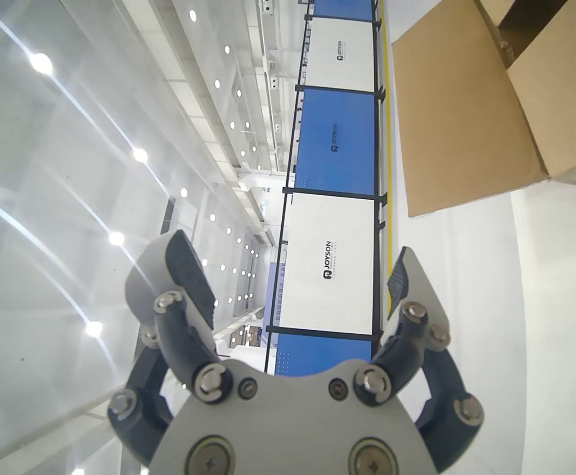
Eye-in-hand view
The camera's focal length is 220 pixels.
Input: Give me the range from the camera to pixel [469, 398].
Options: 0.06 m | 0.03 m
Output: 0.06 m
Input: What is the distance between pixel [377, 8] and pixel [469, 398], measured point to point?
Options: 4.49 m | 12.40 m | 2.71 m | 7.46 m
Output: 4.49 m
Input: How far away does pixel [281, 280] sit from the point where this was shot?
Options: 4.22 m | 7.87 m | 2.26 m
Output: 2.26 m
